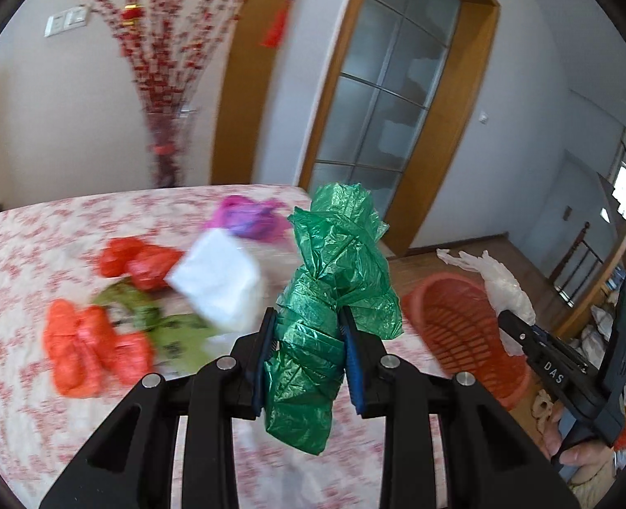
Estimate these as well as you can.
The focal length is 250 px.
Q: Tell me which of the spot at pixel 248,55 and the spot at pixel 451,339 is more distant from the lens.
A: the spot at pixel 248,55
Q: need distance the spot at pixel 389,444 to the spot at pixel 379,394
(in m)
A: approx. 0.019 metres
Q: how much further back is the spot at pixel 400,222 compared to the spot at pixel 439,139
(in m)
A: approx. 0.428 metres
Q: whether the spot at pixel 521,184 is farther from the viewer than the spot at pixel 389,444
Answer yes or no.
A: yes
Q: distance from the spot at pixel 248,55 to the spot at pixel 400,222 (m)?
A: approx. 1.528 metres
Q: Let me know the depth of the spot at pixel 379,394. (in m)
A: approx. 0.065 metres
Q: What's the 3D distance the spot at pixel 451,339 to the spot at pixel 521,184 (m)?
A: approx. 3.127 metres
